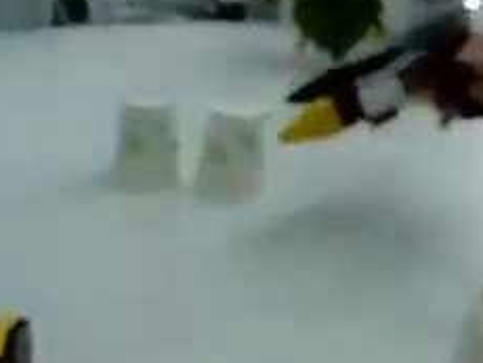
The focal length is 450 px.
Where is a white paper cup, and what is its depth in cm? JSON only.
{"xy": [145, 141], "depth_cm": 38.7}
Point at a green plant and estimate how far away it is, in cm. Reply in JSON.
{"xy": [337, 5], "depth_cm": 80.8}
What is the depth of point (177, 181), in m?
0.42
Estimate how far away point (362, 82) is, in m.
0.34
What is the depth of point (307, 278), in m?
0.33
